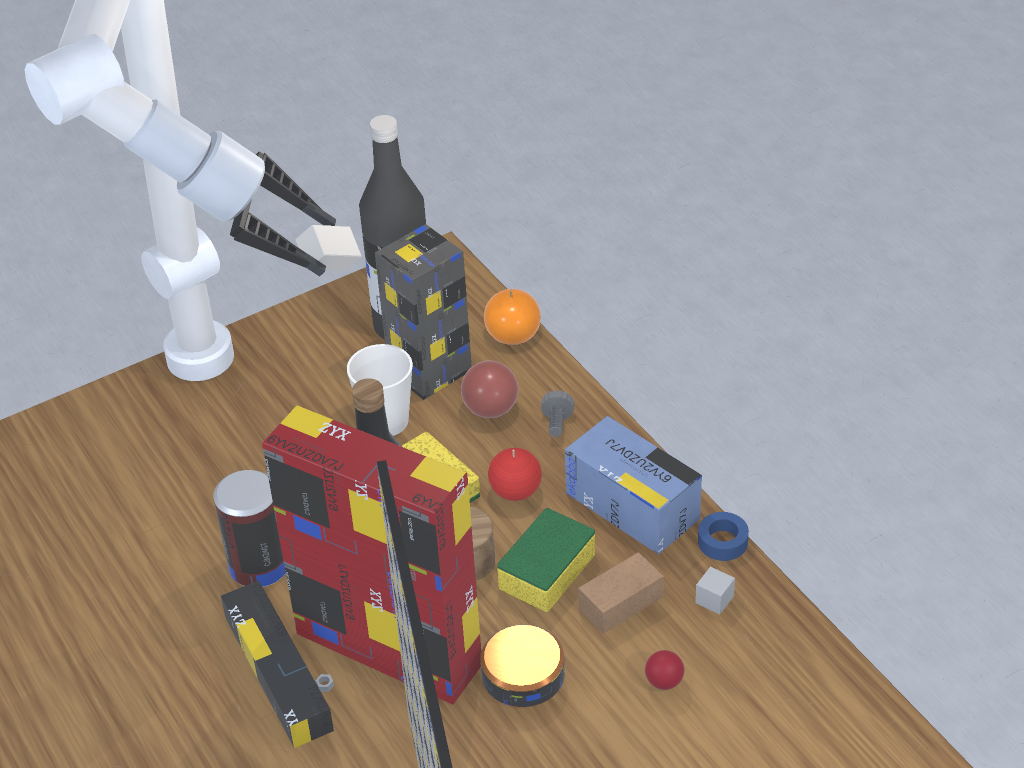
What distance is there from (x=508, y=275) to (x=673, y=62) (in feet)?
2.592

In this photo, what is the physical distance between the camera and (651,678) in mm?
1926

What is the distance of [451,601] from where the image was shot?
1847mm

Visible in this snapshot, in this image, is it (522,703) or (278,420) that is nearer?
(522,703)

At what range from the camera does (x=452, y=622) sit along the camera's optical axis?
6.124 feet

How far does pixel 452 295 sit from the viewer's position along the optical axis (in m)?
2.197

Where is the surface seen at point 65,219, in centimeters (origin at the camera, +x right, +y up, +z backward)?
(-90.5, 33.3, -389.0)

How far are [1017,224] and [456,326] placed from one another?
187.5 centimetres

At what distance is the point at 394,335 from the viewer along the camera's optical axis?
223.9 centimetres

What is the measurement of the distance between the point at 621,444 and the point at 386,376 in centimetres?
30.6

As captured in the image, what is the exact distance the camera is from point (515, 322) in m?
2.284

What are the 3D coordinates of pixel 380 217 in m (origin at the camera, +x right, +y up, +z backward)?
(-0.151, 0.192, -2.208)

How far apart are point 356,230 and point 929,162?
3.853 feet

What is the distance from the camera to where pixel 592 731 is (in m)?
1.911

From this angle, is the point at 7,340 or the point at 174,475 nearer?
the point at 174,475

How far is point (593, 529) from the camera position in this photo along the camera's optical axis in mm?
2051

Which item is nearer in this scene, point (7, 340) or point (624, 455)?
point (624, 455)
